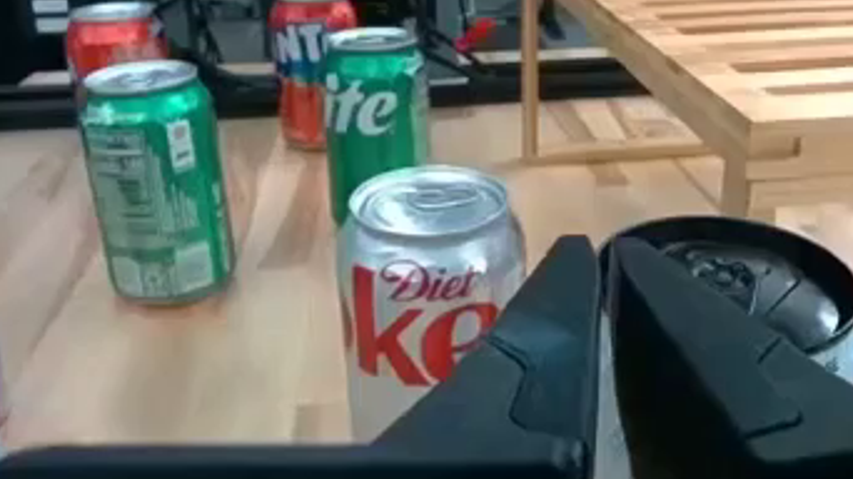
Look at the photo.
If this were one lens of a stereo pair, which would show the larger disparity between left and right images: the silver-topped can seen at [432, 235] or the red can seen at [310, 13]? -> the silver-topped can
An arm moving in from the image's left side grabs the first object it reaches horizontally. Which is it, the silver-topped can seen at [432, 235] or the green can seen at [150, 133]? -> the green can
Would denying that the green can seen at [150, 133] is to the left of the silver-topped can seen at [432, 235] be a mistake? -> yes
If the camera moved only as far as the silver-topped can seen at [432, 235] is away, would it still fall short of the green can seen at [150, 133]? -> yes
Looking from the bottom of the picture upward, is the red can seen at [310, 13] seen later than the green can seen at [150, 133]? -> yes
